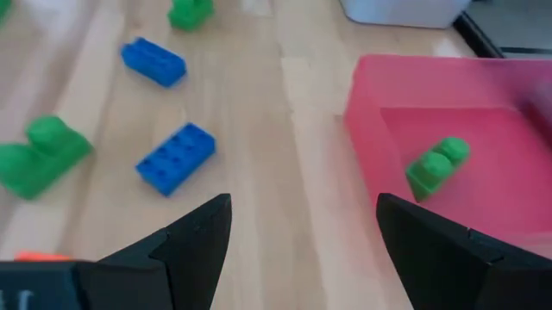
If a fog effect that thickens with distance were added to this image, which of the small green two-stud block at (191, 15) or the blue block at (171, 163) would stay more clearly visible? the blue block
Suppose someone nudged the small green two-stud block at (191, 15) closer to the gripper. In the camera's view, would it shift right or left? right
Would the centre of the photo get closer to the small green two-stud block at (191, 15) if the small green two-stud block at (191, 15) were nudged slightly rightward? yes
